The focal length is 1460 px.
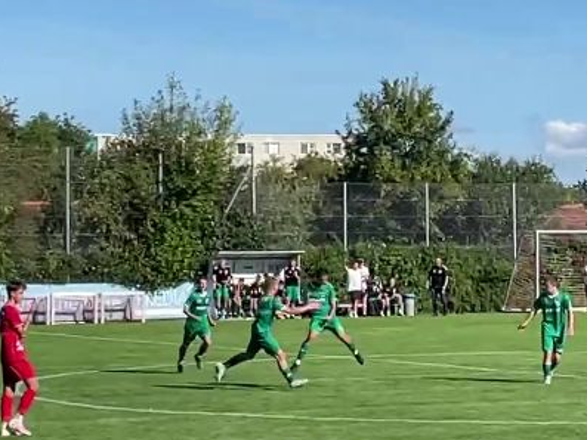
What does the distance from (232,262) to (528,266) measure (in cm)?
1132

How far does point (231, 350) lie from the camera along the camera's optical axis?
102 ft

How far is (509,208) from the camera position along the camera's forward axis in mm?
56006

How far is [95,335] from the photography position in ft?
124

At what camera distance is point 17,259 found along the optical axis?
1958 inches

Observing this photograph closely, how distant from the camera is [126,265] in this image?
50233 mm

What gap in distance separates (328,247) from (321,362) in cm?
2565

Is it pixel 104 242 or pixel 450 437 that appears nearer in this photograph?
pixel 450 437

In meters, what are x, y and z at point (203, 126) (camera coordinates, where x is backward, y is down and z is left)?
(-59.24, -3.80, 3.65)

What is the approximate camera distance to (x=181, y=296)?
49210mm

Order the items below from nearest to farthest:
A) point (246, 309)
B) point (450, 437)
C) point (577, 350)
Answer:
1. point (450, 437)
2. point (577, 350)
3. point (246, 309)

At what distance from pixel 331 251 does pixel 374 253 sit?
1634 millimetres

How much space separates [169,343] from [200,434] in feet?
58.9

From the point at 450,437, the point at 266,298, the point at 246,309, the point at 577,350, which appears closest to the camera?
the point at 450,437

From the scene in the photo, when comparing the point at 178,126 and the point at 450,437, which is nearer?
the point at 450,437

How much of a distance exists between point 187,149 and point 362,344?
22583 millimetres

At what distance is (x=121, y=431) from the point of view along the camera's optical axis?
55.4ft

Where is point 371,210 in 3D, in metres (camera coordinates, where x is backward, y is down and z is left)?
(-54.78, -0.36, -2.94)

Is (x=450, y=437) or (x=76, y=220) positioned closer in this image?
(x=450, y=437)

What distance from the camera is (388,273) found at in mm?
52689

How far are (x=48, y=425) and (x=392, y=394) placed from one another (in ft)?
17.7

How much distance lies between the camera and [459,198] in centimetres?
5557

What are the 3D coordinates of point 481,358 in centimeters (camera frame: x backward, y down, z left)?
(-2830, 268, -364)
